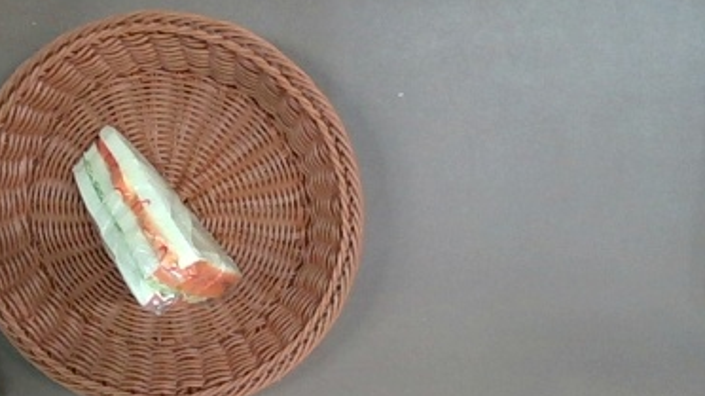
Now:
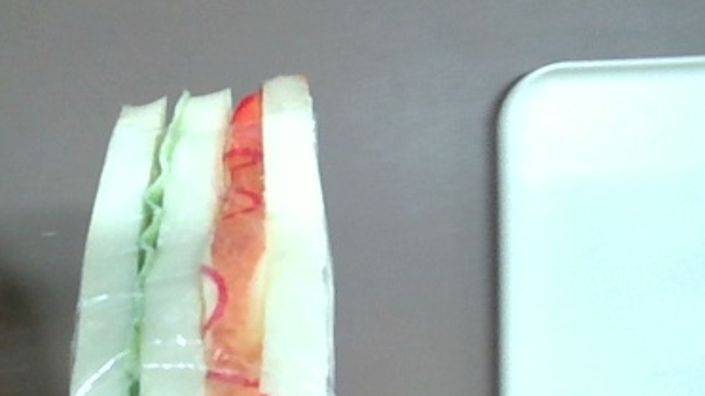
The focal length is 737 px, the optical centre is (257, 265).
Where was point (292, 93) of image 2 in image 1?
moved
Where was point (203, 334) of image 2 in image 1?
out of view
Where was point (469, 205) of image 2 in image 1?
out of view
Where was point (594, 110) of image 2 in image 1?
out of view
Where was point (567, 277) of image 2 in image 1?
out of view
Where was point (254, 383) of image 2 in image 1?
out of view
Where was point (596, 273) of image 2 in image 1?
out of view
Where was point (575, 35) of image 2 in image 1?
out of view
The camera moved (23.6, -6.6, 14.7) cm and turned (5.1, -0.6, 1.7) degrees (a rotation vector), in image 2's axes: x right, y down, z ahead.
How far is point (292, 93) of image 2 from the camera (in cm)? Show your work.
In image 1: it moved, so can't triangulate
Depth by eye ~ 15.4 cm
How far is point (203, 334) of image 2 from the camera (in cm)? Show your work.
In image 1: out of view, so can't triangulate
Depth by eye ~ 12.5 cm
